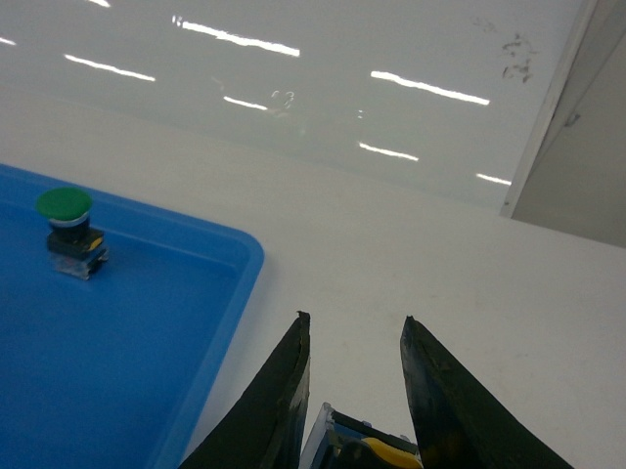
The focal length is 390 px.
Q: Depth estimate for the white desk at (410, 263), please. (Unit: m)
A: 0.462 meters, roughly.
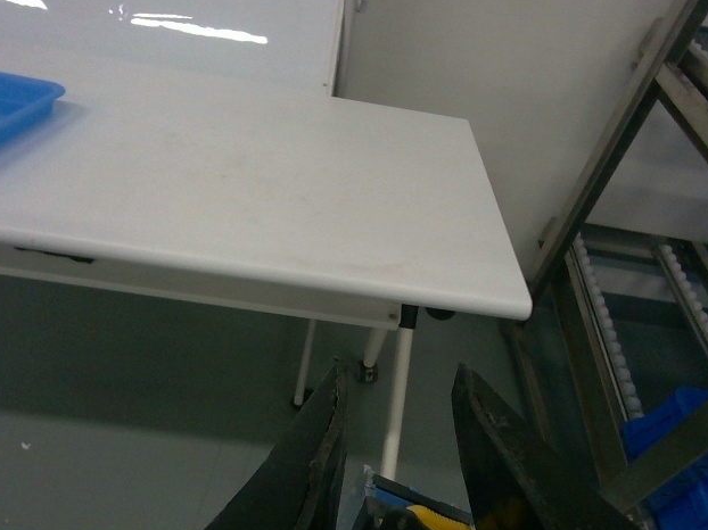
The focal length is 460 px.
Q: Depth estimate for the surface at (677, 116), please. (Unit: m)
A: 0.862 meters, roughly.
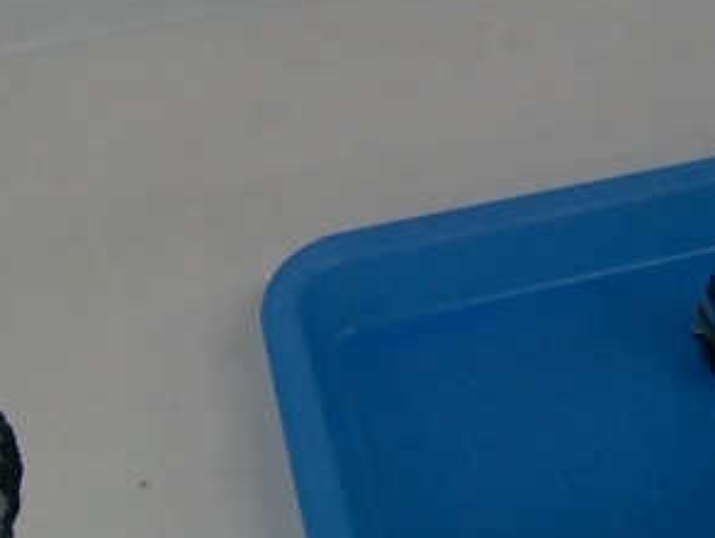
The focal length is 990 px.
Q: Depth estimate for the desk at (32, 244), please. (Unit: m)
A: 0.417 meters, roughly.
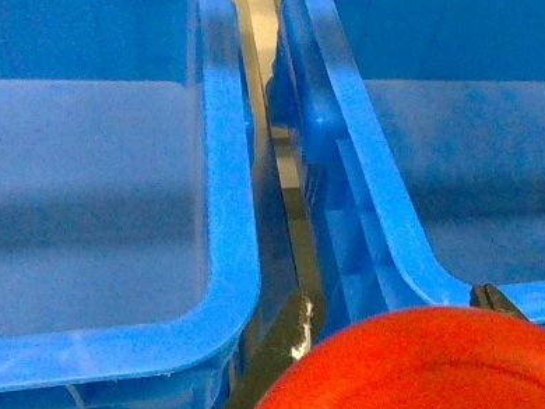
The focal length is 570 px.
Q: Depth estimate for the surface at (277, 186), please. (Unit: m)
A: 0.395 meters, roughly.
